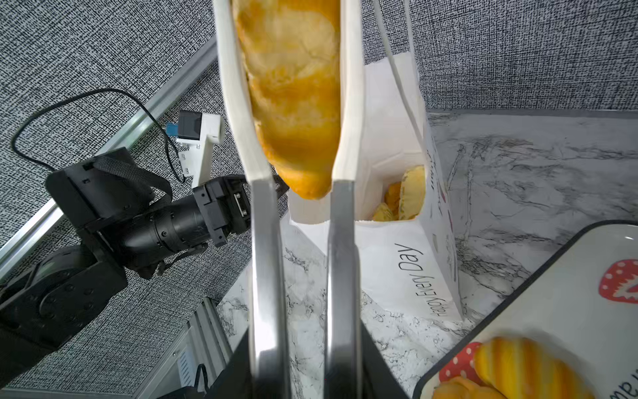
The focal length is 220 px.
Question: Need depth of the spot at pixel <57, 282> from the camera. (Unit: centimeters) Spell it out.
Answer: twenty centimetres

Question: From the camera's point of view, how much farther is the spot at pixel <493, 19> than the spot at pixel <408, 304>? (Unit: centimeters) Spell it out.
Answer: ten centimetres

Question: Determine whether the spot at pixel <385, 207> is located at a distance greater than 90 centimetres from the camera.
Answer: no

